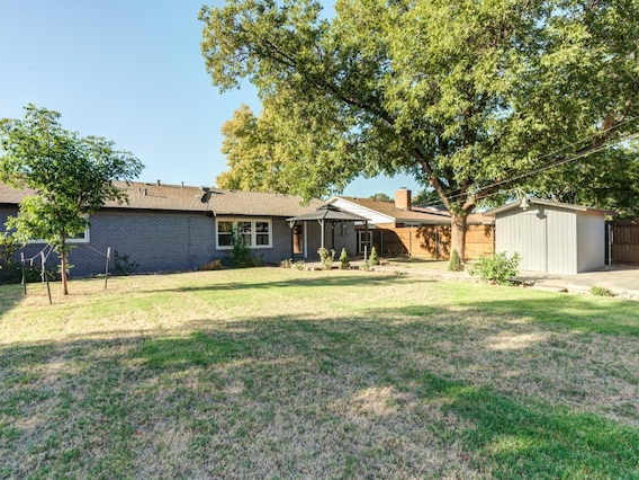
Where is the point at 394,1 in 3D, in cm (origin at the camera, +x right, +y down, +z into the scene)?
(316, -999, 1552)

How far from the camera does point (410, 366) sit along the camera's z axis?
4.16 m

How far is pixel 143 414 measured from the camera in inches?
128

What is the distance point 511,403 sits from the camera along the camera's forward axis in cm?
320

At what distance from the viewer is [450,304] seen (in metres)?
7.65

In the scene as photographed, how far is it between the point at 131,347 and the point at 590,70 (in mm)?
14968

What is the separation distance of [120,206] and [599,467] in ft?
53.4

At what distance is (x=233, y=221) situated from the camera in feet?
60.0

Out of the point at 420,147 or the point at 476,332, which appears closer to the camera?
the point at 476,332

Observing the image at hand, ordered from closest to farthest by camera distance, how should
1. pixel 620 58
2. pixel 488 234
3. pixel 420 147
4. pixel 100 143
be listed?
pixel 100 143
pixel 620 58
pixel 420 147
pixel 488 234

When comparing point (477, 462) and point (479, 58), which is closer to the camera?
point (477, 462)

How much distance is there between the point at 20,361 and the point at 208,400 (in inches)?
111

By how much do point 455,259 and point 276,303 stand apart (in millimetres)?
9003

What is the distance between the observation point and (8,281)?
12673 millimetres

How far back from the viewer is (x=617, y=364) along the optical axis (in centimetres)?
406

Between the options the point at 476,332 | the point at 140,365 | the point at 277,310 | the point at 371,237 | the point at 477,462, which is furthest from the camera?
the point at 371,237

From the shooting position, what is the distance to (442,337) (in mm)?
5261

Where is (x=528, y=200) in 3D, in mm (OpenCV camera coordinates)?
(7876, -1503, 13724)

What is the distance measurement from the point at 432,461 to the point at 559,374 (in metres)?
2.26

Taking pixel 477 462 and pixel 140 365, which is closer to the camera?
pixel 477 462

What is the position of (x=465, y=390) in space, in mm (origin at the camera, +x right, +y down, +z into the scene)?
(1391, 1431, 3493)

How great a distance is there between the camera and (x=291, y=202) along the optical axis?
2172 cm

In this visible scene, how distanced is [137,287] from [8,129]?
4884mm
